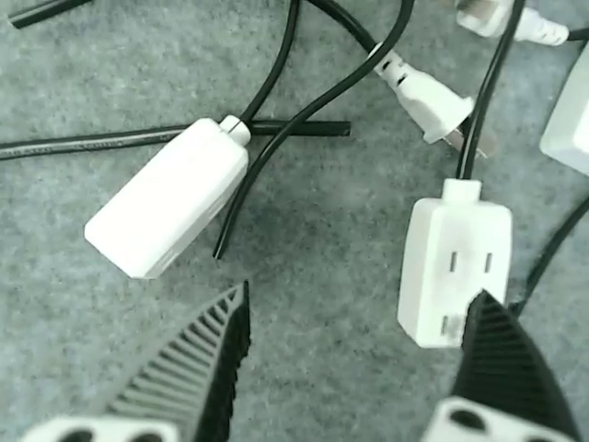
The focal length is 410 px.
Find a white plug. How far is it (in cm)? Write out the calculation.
Position in the image: (456, 257)
Endpoints: (446, 346), (466, 181)
Apparent size = √((466 − 446)² + (346 − 181)²) = 166 px
Physical size ≈ 5.5 cm
Distance from the camera = focal length × physical size ÷ apparent size = 410 × 5.5 ÷ 166 = 13.6 cm
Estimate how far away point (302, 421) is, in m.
0.153
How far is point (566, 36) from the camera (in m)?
0.153
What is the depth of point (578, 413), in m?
0.167
